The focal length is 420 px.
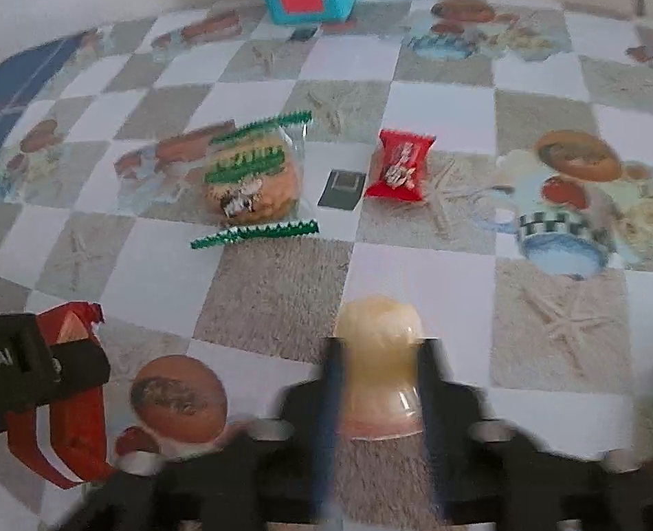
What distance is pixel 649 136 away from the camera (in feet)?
0.650

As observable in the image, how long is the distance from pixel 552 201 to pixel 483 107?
0.257 feet

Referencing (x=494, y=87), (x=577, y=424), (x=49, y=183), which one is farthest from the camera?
(x=49, y=183)

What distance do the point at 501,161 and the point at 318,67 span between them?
14.8 centimetres

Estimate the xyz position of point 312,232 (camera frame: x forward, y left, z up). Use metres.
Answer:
(0.197, 0.007, 0.015)

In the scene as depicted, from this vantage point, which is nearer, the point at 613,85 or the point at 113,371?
the point at 113,371

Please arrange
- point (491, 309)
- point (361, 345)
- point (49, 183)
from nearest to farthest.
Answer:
1. point (361, 345)
2. point (491, 309)
3. point (49, 183)

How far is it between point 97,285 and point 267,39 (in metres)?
0.231

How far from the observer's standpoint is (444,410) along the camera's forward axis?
0.276 feet

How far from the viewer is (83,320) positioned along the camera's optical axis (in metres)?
0.152

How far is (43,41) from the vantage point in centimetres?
45.3

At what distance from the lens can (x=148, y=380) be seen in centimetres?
18.4

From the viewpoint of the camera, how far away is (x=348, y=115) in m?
0.245

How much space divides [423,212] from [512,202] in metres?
0.046

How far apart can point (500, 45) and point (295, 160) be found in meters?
0.187

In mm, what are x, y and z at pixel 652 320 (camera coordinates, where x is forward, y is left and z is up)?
(150, -147, -28)

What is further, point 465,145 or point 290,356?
point 465,145

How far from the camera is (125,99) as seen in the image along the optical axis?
0.308 meters

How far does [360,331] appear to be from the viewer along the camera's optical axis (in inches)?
4.61

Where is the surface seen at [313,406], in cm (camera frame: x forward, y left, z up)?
(8.6, 0.3, -3.0)

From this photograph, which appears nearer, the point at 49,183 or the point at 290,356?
the point at 290,356

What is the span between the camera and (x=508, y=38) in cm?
26.4

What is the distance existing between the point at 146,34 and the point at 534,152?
389 millimetres
